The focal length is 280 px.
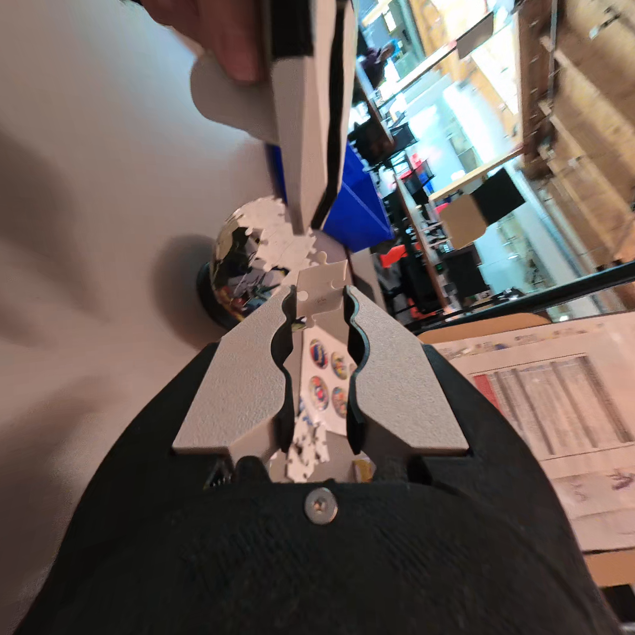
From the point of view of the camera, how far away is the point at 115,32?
30.8 cm

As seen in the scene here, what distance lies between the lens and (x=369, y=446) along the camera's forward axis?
0.073 metres

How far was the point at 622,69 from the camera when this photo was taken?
3413 mm

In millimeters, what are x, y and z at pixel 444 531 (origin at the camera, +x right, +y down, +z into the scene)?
(21, 36, 47)

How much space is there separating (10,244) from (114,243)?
5.9 centimetres

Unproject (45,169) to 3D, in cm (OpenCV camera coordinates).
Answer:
(-19.7, -10.7, 20.2)

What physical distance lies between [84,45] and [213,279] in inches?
10.55

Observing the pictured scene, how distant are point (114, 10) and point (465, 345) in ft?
2.078

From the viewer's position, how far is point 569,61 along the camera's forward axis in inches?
154.62

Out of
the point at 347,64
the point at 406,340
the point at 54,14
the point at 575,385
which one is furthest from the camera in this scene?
the point at 575,385

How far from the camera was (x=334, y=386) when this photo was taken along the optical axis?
40.7 centimetres

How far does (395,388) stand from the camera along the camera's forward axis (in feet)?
0.254

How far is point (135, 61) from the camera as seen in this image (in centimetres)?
31.6

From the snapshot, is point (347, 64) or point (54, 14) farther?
point (54, 14)

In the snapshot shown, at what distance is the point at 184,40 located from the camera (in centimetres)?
41.5

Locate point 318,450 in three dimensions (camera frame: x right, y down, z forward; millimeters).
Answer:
(2, 155, 326)

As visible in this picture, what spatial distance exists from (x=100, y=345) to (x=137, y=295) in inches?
1.93

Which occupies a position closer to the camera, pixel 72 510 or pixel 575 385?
pixel 72 510

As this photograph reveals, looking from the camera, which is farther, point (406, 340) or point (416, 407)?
point (406, 340)

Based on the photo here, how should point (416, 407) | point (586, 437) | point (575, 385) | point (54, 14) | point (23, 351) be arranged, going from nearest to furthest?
1. point (416, 407)
2. point (23, 351)
3. point (54, 14)
4. point (586, 437)
5. point (575, 385)

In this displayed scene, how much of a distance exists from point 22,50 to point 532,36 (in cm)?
680.9

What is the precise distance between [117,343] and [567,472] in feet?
1.749

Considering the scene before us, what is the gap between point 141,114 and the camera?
0.295 m
